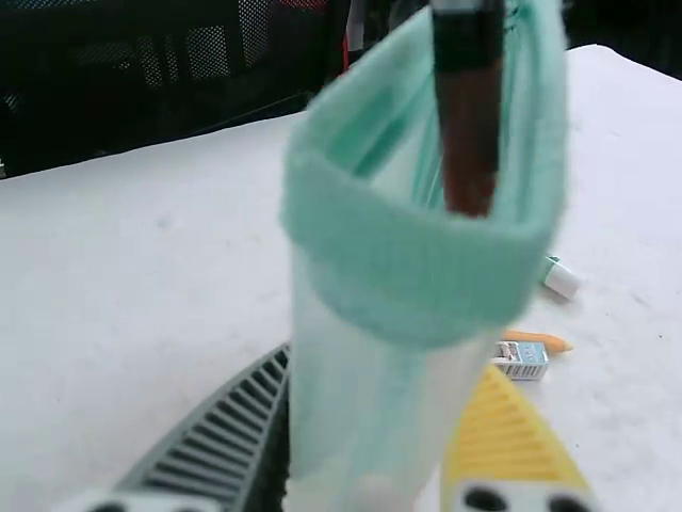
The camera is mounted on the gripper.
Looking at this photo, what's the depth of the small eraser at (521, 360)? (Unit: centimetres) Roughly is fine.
Its depth is about 28cm.

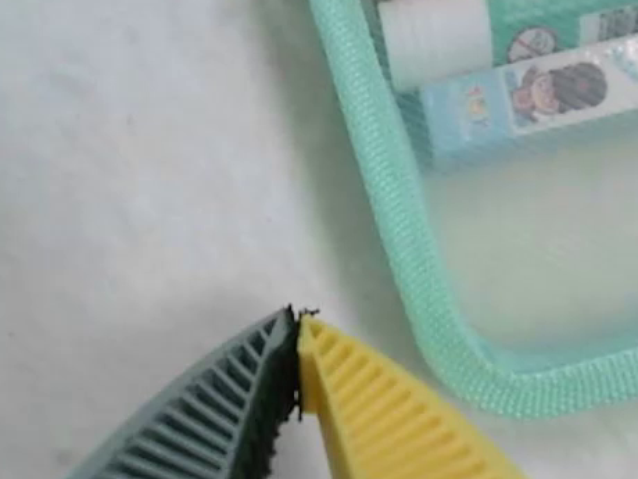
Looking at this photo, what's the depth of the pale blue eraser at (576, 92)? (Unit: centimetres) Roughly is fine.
Its depth is about 13cm.

